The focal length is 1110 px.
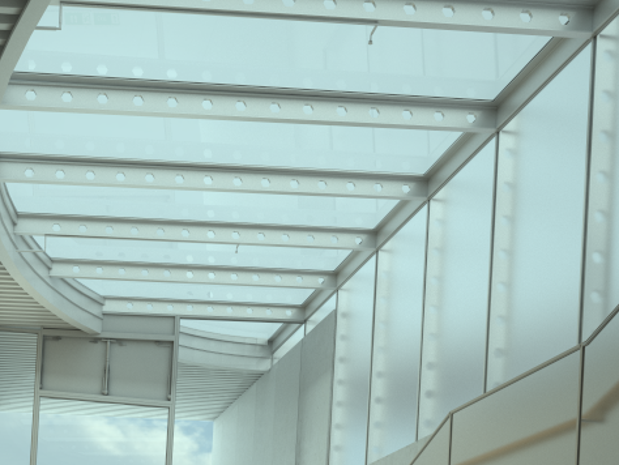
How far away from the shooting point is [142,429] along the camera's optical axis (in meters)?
16.2

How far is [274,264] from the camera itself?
50.7 ft

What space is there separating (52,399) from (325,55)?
7.90m

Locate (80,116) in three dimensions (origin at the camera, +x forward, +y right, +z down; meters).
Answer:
(10.92, -2.10, -1.03)

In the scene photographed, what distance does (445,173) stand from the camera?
12243 mm

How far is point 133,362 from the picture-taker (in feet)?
54.4

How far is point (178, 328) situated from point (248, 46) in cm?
760

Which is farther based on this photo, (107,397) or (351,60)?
(107,397)

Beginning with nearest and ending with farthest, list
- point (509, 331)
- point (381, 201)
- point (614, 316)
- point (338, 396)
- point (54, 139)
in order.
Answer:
point (614, 316) → point (509, 331) → point (54, 139) → point (381, 201) → point (338, 396)

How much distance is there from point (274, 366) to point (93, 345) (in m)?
2.73

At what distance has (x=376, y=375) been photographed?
44.3ft

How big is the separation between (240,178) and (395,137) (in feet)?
5.30

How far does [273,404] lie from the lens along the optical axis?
55.3 ft

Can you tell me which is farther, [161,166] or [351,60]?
[161,166]

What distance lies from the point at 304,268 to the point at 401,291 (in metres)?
2.78

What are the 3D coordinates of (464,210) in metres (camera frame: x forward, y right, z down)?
(11.61, 1.47, -0.16)

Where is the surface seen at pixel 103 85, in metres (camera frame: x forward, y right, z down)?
(10.30, -1.77, -1.20)

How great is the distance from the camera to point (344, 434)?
14453 mm

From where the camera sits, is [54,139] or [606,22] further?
[54,139]

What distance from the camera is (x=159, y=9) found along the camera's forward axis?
8.75 meters

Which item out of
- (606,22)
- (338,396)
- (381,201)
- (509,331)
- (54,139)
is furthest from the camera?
(338,396)

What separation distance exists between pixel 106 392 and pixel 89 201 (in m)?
4.15

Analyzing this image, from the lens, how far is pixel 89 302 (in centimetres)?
1627
